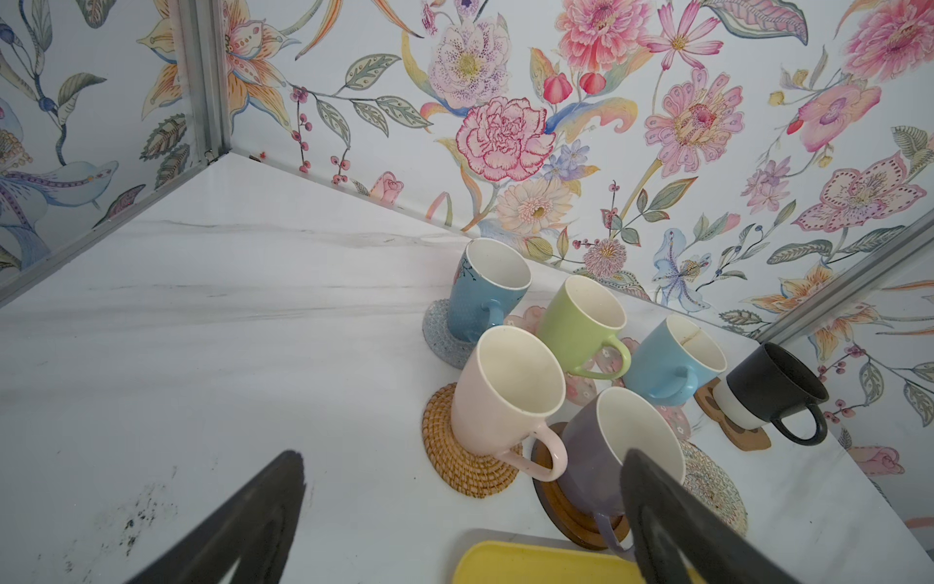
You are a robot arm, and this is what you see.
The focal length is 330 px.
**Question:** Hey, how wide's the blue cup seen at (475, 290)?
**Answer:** 71 mm.

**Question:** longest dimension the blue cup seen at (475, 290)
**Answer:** 121 mm.

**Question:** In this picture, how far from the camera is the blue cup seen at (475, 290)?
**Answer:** 348 mm.

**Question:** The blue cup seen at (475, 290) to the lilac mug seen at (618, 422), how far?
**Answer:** 187 mm.

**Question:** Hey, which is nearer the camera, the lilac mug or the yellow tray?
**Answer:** The yellow tray.

